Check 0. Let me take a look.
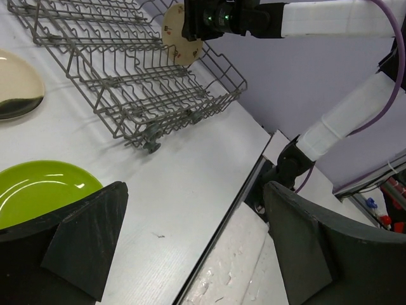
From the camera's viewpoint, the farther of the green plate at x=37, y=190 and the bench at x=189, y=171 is the bench.
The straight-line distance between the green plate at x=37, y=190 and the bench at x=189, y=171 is 0.26 m.
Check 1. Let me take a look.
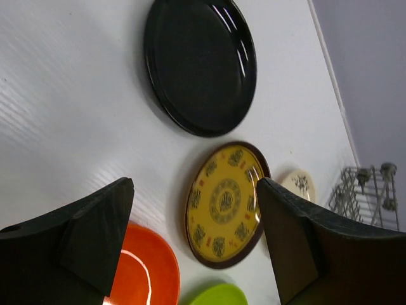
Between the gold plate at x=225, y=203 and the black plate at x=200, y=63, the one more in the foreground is the black plate.
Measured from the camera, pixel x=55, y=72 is 0.17 m away.
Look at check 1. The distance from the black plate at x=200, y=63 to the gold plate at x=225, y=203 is 0.16 m.
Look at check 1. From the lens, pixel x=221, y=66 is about 0.27 m away.
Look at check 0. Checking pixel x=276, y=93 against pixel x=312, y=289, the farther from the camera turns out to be pixel x=276, y=93.
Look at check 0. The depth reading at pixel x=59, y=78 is 0.44 m.
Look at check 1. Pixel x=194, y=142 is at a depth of 0.26 m.
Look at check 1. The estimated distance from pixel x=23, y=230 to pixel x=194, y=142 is 0.19 m.
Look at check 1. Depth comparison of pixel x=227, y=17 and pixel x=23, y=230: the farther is pixel x=227, y=17.
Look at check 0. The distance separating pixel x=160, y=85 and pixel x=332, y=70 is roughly 0.48 m.
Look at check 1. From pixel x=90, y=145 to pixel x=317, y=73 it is 0.41 m.
